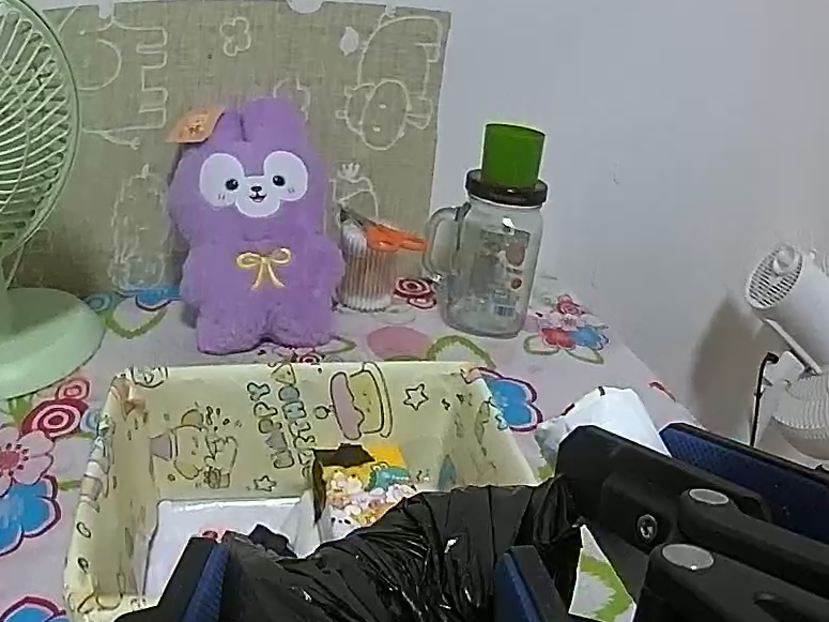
If your gaze crosses the photo side to side and lands on the green lid later than the purple plush toy, which edge is it heading toward, right or left?
=> Right.
Were this image turned on its side clockwise, would the green lid be shown above or below the purple plush toy?
=> Below.
